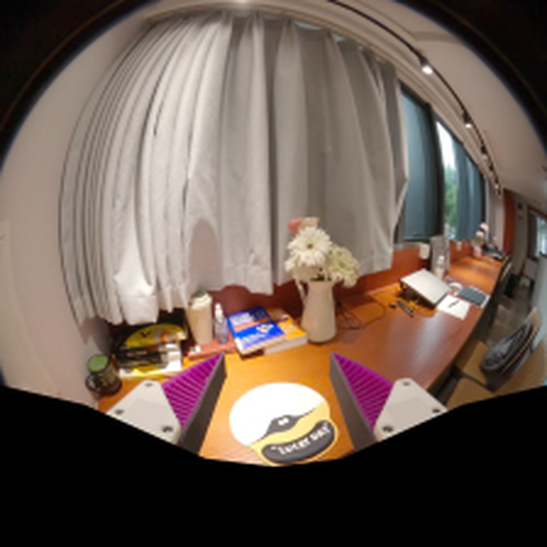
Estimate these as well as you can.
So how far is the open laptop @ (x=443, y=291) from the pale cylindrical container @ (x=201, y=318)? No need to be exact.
Approx. 118 cm.
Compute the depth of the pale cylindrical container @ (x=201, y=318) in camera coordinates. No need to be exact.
Approx. 61 cm.
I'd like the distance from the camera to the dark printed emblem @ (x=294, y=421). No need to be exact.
Approx. 39 cm.
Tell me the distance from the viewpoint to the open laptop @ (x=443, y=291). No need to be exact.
Approx. 89 cm.
